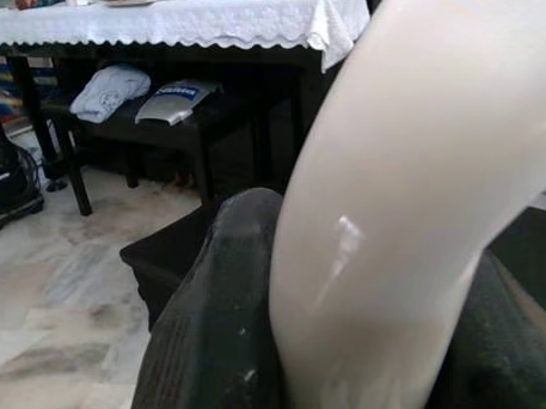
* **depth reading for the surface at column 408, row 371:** 6.1 centimeters.
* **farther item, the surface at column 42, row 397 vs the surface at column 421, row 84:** The surface at column 42, row 397.
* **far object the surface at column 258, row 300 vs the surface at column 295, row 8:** The surface at column 295, row 8.
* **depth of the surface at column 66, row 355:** 109.5 centimeters.
